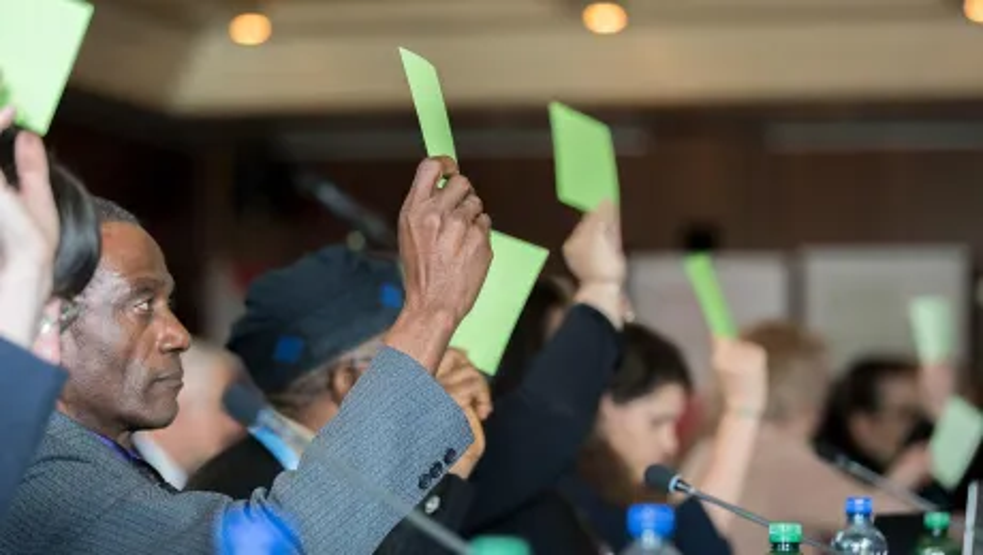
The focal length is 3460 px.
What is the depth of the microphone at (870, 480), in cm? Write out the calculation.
Opposite edges: (816, 445), (934, 510)
Real span parallel to the image plane ≈ 24.6 cm
Span in pixels = √((934 − 816)² + (510 − 445)²) = 135 px
Distance = focal length × real span / span in pixels = 3460 × 24.6 / 135 = 630.5 cm
